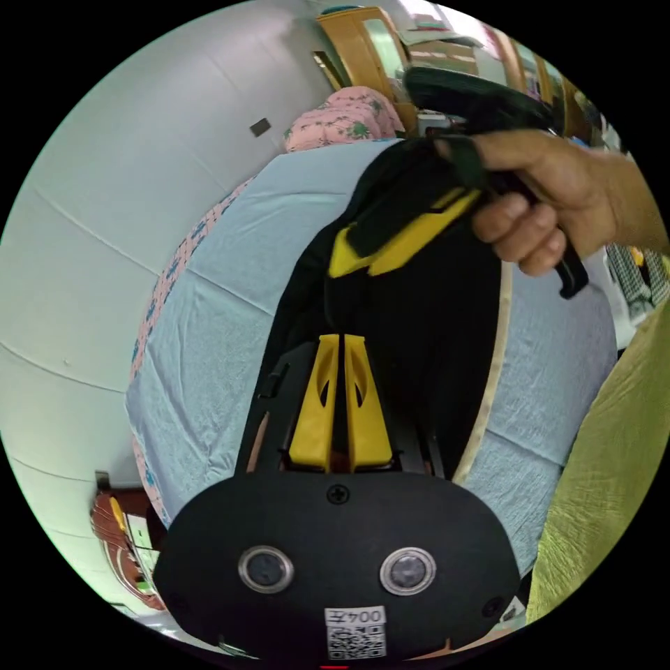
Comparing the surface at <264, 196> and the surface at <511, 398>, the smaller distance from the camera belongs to the surface at <511, 398>.
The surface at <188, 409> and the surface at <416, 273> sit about 564 millimetres from each other.
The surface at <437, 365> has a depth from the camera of 225 millimetres.
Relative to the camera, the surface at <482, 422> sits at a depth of 188 millimetres.
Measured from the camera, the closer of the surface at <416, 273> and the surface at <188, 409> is the surface at <416, 273>.
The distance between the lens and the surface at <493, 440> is 180 millimetres.
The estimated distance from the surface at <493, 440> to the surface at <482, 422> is 31 millimetres.
